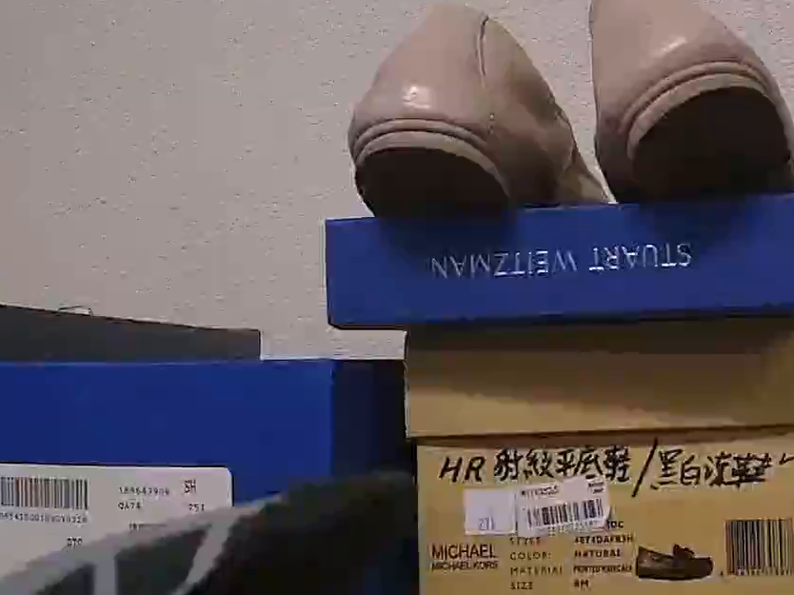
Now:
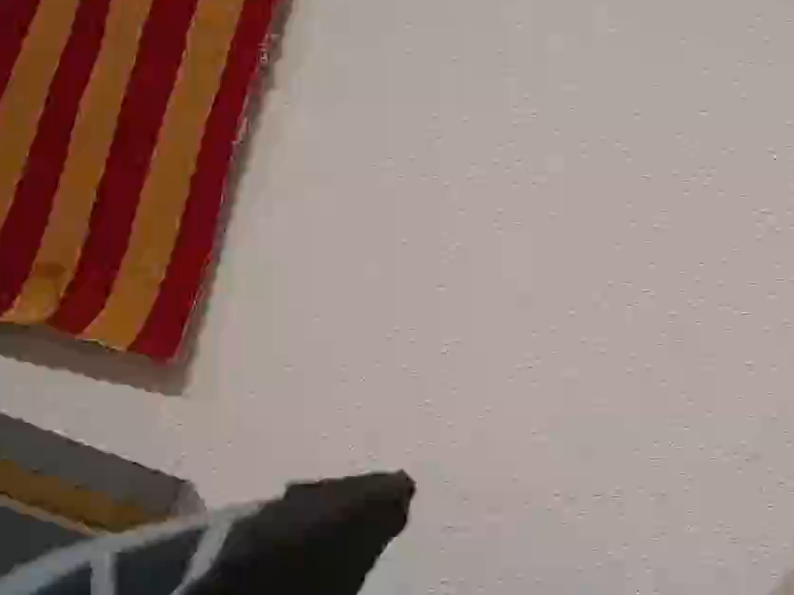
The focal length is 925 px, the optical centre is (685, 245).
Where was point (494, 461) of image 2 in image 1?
[215, 182]
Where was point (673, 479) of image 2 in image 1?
hidden
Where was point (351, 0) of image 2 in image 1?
out of view
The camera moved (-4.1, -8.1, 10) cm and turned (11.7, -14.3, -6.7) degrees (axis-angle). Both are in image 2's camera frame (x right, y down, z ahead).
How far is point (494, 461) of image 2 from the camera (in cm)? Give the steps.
In image 1: (215, 182)
Lens distortion: too large to triangulate
Estimated depth ~ 61.8 cm
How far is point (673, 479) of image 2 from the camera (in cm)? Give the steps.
In image 1: hidden, so can't triangulate
Estimated depth ~ 59.1 cm
